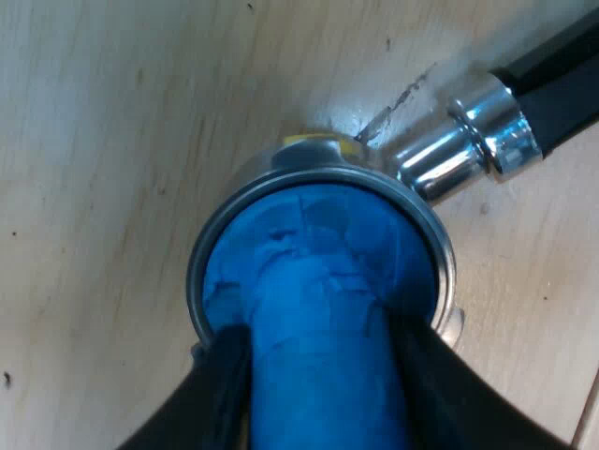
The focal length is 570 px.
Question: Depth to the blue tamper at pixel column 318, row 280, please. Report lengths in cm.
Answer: 10.2 centimeters

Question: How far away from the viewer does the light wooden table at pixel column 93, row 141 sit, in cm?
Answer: 15.1 centimeters

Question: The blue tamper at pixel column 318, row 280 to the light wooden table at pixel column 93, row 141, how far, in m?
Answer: 0.083 meters

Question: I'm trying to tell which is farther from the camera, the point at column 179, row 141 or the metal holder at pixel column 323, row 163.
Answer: The point at column 179, row 141

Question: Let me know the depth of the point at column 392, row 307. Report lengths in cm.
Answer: 11.2 centimeters

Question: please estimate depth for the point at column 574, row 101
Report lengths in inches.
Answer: 5.1 inches

